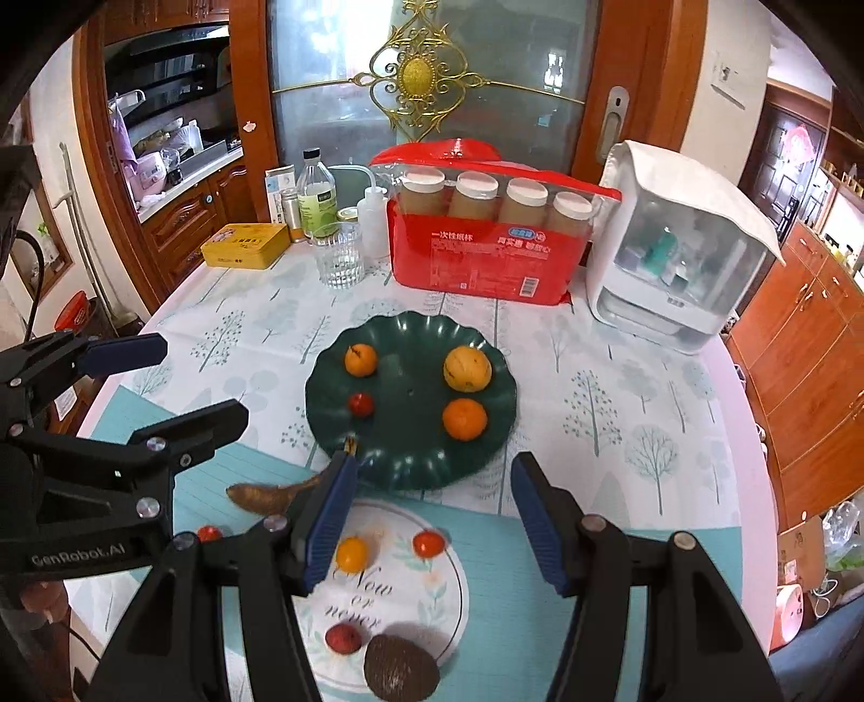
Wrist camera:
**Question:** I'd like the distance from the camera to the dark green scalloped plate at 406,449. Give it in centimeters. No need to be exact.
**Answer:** About 35 centimeters

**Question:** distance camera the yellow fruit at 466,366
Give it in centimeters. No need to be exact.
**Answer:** About 36 centimeters

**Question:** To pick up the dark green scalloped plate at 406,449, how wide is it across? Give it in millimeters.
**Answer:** About 239 millimeters

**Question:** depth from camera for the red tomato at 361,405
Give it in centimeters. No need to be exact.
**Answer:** About 35 centimeters

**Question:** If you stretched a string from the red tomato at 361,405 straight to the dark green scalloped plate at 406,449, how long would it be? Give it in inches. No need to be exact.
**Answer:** About 3 inches

